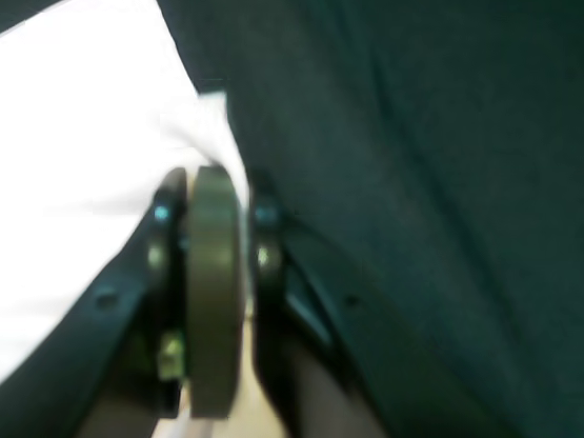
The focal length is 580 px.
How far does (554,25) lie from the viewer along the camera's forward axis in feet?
0.763

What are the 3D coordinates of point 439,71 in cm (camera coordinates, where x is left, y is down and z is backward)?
(-5.4, -5.5, -22.8)

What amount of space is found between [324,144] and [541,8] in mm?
97

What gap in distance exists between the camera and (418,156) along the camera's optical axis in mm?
219

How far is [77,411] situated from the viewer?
0.203 feet

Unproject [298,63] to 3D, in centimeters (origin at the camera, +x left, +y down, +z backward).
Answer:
(-0.1, -5.9, -22.9)

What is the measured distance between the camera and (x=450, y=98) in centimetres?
22.5

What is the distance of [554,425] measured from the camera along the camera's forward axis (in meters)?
0.196

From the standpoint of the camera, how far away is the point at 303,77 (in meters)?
0.227

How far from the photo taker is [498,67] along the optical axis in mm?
228

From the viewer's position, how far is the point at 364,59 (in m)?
0.230

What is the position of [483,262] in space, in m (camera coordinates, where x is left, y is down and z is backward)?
(-0.065, 0.016, -0.208)

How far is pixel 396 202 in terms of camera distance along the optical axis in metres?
0.215
